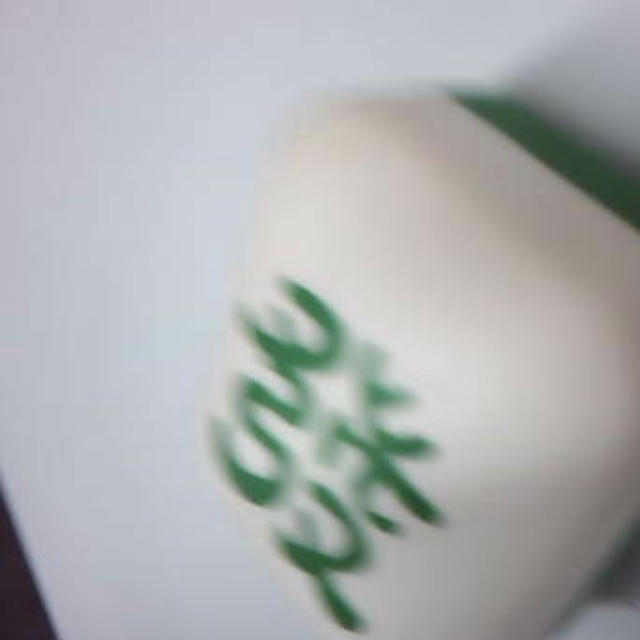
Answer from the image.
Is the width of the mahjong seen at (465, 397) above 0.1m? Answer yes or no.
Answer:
no
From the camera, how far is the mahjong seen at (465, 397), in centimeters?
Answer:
approximately 11.9cm
